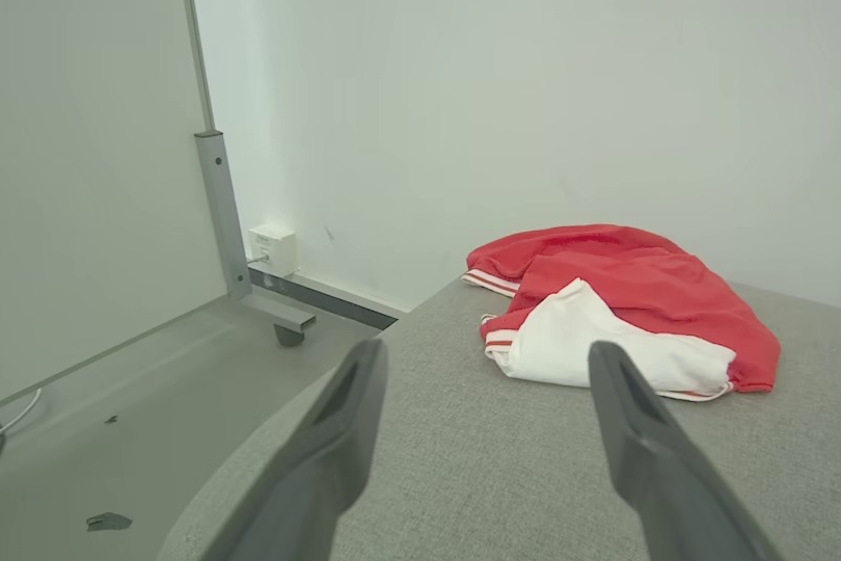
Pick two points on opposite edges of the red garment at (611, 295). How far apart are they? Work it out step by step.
True size: about 25.3 cm
Endpoints: (469, 269), (761, 323)
Apparent size = sqrt((761 - 469)^2 + (323 - 269)^2) = 297 px
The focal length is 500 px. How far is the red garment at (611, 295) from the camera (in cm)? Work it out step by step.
Distance = focal length * true size / apparent size = 500 * 25.3 / 297 = 42.6 cm
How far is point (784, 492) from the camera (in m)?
0.261
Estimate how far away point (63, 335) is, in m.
0.717
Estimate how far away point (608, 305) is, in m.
0.371
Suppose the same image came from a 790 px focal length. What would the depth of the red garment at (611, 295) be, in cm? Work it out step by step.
Distance = focal length * true size / apparent size = 790 * 25.3 / 297 = 67.3 cm
